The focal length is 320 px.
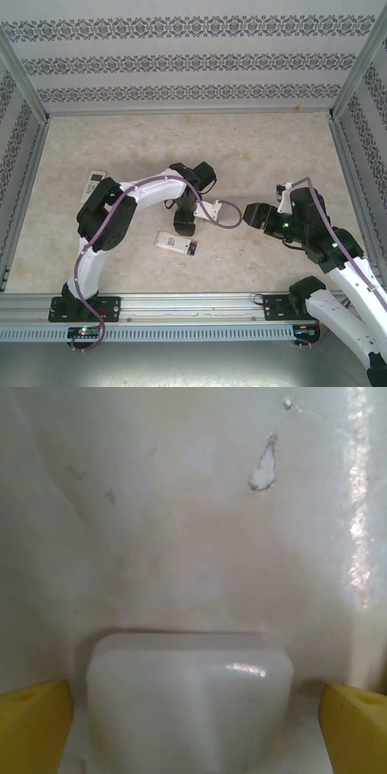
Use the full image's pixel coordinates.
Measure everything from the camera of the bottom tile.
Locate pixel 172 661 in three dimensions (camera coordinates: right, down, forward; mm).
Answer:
(-5, 20, 77)

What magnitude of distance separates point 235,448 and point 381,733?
69 mm

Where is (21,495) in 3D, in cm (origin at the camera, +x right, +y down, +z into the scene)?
(-4.1, -2.0, 7.5)

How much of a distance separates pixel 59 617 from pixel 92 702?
0.024 meters

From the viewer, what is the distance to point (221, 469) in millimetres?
73

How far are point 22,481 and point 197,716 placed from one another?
2.81 inches

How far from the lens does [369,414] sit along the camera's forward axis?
0.070 metres

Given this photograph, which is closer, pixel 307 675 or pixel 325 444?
pixel 325 444

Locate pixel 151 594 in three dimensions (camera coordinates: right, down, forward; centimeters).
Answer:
(-1.1, 0.4, 8.4)

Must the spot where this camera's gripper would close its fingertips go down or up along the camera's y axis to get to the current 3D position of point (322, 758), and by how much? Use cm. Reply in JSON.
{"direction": "down", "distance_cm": 2.5}

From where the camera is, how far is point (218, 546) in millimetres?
80

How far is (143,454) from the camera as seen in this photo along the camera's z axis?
7.2 cm

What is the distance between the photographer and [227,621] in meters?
0.087

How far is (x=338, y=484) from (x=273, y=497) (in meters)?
0.016

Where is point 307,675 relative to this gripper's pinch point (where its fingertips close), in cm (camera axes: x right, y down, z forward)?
(3.3, -0.7, 0.1)

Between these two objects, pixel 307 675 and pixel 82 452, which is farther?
pixel 307 675

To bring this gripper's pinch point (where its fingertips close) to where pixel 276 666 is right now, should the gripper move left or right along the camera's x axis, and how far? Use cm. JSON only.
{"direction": "right", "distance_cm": 2.0}

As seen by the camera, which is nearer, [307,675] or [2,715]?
[2,715]

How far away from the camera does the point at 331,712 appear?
88mm

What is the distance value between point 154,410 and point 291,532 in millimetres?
43

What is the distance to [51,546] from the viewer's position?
7.9cm

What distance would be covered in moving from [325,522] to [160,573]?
43 mm

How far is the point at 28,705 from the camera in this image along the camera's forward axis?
0.243 feet

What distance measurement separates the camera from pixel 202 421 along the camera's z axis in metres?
0.070

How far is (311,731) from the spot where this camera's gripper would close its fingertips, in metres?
0.041
